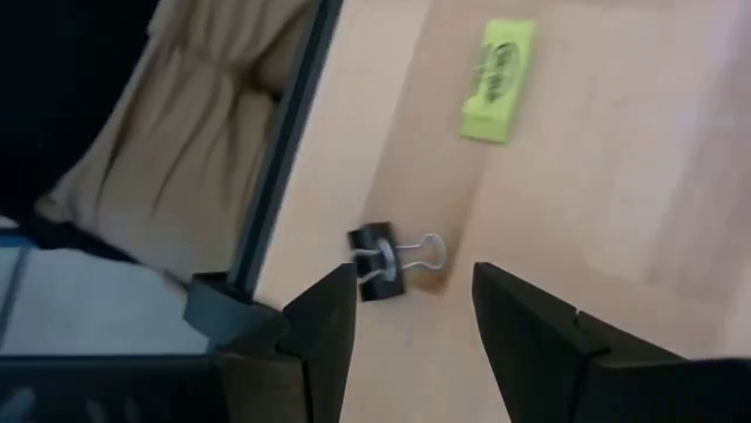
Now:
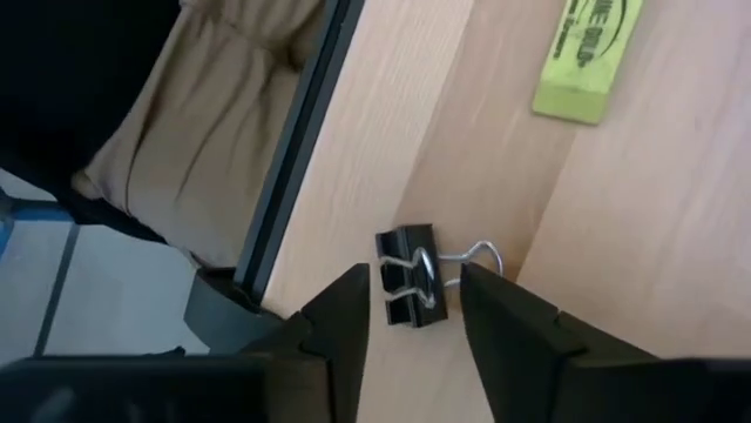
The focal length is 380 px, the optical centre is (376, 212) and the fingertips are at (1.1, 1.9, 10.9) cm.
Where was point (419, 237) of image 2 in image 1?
[380, 233]
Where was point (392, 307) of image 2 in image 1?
[363, 288]
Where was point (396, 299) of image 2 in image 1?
[365, 281]
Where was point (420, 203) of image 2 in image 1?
[380, 206]
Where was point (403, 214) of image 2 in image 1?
[367, 215]
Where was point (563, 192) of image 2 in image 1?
[485, 191]
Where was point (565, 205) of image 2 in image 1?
[486, 200]
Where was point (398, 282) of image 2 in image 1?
[367, 268]
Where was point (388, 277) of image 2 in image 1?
[359, 266]
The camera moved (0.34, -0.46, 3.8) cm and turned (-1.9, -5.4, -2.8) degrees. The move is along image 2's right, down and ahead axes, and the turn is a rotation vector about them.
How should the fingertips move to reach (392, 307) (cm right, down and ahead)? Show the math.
Same point in image 1: (363, 288)
Lens distortion: small
Without the rotation = (363, 288) rotated by (1.9, 5.4, 2.8) degrees = (395, 275)
Shift in y = 275 - 307 = -32 px
Pixels from centre = 275 - 212 = 63 px
Depth = (focal length · move down - pixels from centre · move ahead) / shift = (380 · (-0.46) - 63 · 3.8) / (-32) = (-174.8 - 239.4) / (-32) = -414.2 / (-32) = 12.9 cm
Right of the camera = (x - centre x) · depth / focal length = (392 - 376) · 12.9 / 380 = 0.5 cm
Down from the camera = (y - centre y) · depth / focal length = (307 - 212) · 12.9 / 380 = 3.2 cm
Offset = (right, down, depth) - fingertips = (0.5, 3.2, 12.9) - (1.1, 1.9, 10.9) = (-0.6, 1.3, 2.0) cm
If I closed now, would that point be between the fingertips? no
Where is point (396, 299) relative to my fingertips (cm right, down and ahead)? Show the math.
Same point in image 1: (365, 281)
Lens distortion: small
Without the rotation = (365, 281) rotated by (1.9, 5.4, 2.8) degrees = (398, 268)
Shift in y = 268 - 299 = -31 px
Pixels from centre = 268 - 212 = 56 px
Depth = (focal length · move down - pixels from centre · move ahead) / shift = (380 · (-0.46) - 56 · 3.8) / (-31) = (-174.8 - 212.8) / (-31) = -387.6 / (-31) = 12.5 cm
Right of the camera = (x - centre x) · depth / focal length = (396 - 376) · 12.5 / 380 = 0.7 cm
Down from the camera = (y - centre y) · depth / focal length = (299 - 212) · 12.5 / 380 = 2.9 cm
Offset = (right, down, depth) - fingertips = (0.7, 2.9, 12.5) - (1.1, 1.9, 10.9) = (-0.4, 1.0, 1.6) cm
If I closed now, would that point be between the fingertips? maybe
